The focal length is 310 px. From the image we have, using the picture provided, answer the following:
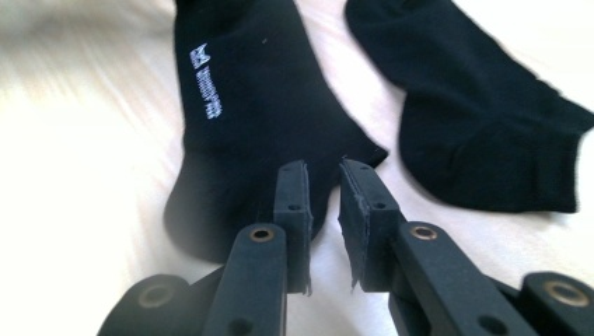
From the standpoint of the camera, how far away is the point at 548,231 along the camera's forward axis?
0.124 metres

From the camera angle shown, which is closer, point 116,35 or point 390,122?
point 390,122

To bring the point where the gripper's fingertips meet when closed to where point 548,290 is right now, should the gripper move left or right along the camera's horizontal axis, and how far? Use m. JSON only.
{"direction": "right", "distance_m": 0.034}

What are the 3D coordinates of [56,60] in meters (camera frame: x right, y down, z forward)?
(-0.158, -0.071, 0.199)

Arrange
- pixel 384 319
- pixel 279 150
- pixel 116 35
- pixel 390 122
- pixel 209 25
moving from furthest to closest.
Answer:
pixel 116 35
pixel 209 25
pixel 390 122
pixel 279 150
pixel 384 319

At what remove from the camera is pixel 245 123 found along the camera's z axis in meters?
0.150

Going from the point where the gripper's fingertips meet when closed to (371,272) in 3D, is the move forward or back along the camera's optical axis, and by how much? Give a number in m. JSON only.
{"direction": "back", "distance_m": 0.043}

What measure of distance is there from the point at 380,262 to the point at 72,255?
13.0cm

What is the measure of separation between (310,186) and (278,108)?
2.02 inches

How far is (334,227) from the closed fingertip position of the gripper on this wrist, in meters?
0.019

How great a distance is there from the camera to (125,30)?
217mm

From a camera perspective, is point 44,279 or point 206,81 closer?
point 44,279

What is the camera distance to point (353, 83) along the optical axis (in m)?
0.176

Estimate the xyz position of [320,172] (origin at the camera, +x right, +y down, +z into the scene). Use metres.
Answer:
(0.010, 0.002, 0.129)

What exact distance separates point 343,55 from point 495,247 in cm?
13.3

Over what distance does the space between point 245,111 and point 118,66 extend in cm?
10.3

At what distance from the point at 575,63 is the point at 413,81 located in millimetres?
97

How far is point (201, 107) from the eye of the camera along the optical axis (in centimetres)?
16.1

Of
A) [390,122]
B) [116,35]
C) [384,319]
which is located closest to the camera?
[384,319]

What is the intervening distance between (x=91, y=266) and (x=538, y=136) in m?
0.207

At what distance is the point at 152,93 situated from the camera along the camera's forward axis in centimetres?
17.9

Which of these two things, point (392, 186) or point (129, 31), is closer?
point (392, 186)

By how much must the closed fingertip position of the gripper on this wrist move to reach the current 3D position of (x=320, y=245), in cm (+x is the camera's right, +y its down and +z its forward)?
(0.1, 2.5, 1.2)

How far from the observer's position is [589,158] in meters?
0.141

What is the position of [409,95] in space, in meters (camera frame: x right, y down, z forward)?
(0.061, -0.038, 0.163)

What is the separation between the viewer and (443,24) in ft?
0.620

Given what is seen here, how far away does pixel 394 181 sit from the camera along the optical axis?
0.140m
